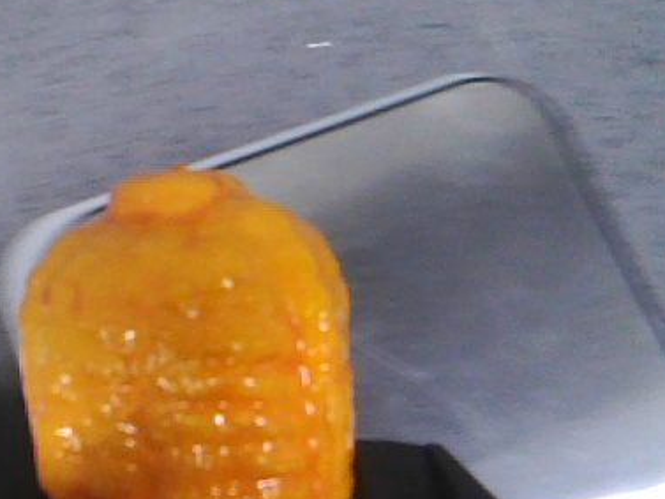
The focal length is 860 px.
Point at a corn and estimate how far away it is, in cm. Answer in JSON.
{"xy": [184, 318], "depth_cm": 9.2}
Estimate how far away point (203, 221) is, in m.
0.101
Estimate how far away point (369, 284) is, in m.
0.201
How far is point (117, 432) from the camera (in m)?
0.093
